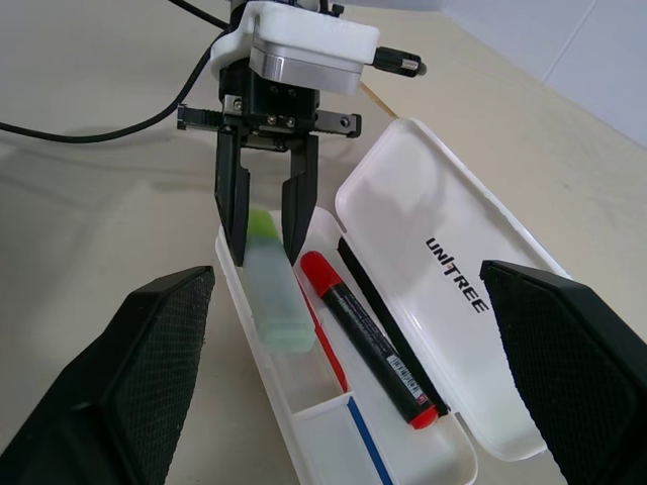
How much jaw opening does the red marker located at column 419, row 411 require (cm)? 1.7
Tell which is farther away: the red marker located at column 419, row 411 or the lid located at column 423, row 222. lid
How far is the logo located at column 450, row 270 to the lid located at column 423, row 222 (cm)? 3.5
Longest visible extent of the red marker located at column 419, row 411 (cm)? 12.6
